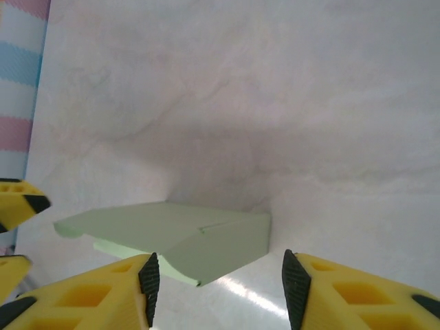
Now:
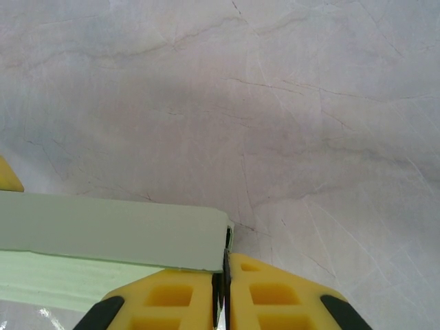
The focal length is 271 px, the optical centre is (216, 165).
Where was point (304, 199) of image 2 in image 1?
[253, 210]
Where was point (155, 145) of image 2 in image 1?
[163, 193]
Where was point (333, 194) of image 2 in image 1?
[268, 203]
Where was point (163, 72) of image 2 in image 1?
[156, 142]
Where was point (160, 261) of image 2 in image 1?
moved
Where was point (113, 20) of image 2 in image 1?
[120, 112]
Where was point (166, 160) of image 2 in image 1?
[171, 202]
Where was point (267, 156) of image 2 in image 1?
[226, 186]
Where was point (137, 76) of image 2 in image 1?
[142, 148]
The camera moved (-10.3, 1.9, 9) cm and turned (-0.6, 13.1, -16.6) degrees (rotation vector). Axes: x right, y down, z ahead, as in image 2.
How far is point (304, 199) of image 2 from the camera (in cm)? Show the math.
In image 1: (253, 210)
Lens distortion: small
Without the rotation = (253, 210) rotated by (0.6, -13.1, 16.6) degrees = (178, 207)
Parallax in x = 178 − 304 = -126 px
Pixels from centre = 178 − 216 = -38 px
Depth = (focal length × move right − pixels from centre × move ahead) ÷ parallax = (271 × (-10.3) − (-38) × 9) ÷ (-126) = (-2791.3 − (-342)) ÷ (-126) = -2449.3 ÷ (-126) = 19.4 cm
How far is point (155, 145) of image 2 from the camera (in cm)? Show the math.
In image 1: (163, 193)
Lens distortion: small
Without the rotation = (163, 193) rotated by (0.6, -13.1, 16.6) degrees = (89, 165)
Parallax in x = 89 − 155 = -66 px
Pixels from centre = 89 − 216 = -127 px
Depth = (focal length × move right − pixels from centre × move ahead) ÷ parallax = (271 × (-10.3) − (-127) × 9) ÷ (-66) = (-2791.3 − (-1143)) ÷ (-66) = -1648.3 ÷ (-66) = 25.0 cm
